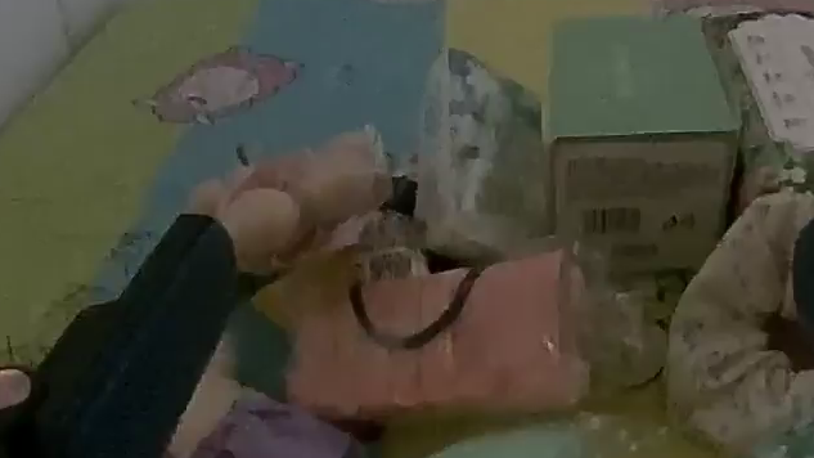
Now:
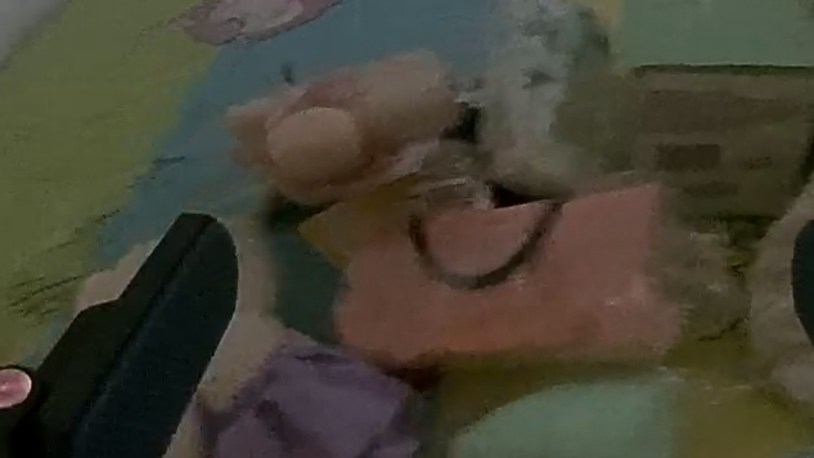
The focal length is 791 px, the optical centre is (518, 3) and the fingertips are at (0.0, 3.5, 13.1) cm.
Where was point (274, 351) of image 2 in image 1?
[232, 407]
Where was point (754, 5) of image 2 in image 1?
[671, 74]
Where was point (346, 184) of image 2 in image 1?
[292, 257]
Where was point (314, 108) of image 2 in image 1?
[259, 190]
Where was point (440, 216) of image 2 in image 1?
[377, 284]
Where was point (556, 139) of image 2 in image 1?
[483, 209]
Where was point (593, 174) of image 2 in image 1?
[519, 240]
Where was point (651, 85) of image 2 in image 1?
[569, 156]
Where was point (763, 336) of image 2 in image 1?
[681, 383]
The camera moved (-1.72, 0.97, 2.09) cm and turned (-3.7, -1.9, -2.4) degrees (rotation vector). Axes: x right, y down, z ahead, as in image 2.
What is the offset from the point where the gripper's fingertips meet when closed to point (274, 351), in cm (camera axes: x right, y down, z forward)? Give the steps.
Match in image 1: (232, 407)
Lens distortion: too large to triangulate
Estimated depth: about 18.6 cm
Right of the camera: about -6.4 cm
Down from the camera: about 9.1 cm
From the fingertips = (right, down, depth) - fingertips = (-6.4, 9.1, 18.6) - (0.0, 3.5, 13.1) = (-6.4, 5.6, 5.5) cm
Between the fingers? no
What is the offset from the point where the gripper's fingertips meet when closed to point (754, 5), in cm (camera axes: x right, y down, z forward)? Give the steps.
Match in image 1: (671, 74)
Lens distortion: too large to triangulate
Estimated depth: about 27.5 cm
Right of the camera: about 8.5 cm
Down from the camera: about 0.1 cm
From the fingertips = (right, down, depth) - fingertips = (8.5, 0.1, 27.5) - (0.0, 3.5, 13.1) = (8.5, -3.4, 14.4) cm
Between the fingers? no
